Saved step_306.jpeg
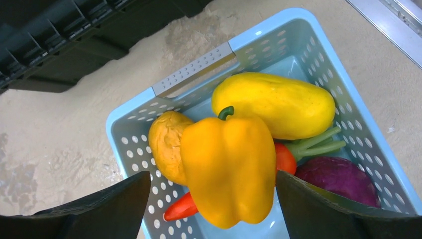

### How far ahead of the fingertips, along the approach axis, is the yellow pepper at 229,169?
0.5 cm

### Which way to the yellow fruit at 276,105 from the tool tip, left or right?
right

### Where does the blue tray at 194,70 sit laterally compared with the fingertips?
left: 1.4 cm

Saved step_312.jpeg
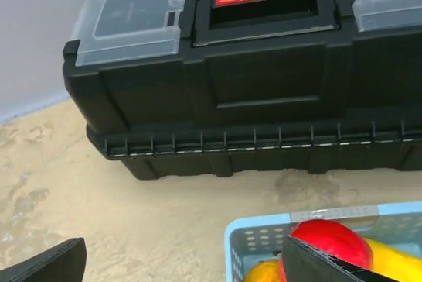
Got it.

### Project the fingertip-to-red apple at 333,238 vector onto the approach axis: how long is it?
7.3 cm

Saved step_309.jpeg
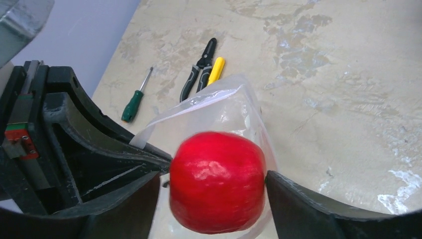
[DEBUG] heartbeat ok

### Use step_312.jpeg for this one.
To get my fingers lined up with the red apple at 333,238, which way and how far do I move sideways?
right: 12.3 cm

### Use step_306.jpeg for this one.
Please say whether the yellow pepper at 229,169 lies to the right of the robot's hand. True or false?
true

